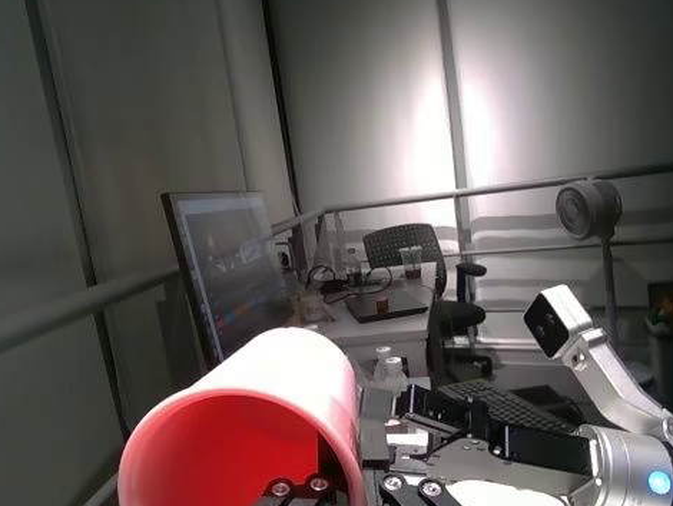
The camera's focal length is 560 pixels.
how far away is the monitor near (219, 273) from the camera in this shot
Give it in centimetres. 115.5
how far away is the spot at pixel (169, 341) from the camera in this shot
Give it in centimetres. 135.4
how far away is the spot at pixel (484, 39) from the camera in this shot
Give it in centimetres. 305.0
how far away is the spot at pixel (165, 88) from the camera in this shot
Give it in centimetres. 194.1
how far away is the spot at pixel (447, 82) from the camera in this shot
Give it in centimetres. 314.9
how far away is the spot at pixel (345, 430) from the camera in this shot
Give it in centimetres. 14.8
